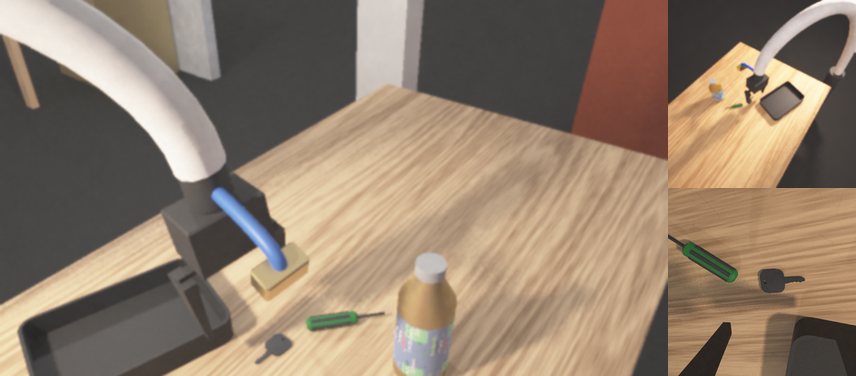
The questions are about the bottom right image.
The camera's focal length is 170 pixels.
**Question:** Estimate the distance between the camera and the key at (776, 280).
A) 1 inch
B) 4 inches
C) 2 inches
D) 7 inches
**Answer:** D

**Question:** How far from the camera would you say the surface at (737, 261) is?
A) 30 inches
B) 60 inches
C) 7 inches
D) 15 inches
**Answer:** C

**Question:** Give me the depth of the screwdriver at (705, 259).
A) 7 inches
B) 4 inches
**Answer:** A

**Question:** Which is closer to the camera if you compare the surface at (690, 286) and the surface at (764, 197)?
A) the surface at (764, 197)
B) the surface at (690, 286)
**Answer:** A

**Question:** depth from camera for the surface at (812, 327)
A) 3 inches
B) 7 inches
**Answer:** B

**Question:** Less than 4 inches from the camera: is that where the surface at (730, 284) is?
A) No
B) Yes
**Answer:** A

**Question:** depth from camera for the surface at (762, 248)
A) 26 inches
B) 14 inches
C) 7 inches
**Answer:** C

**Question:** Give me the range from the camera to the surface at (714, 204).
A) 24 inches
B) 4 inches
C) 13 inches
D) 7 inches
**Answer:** D

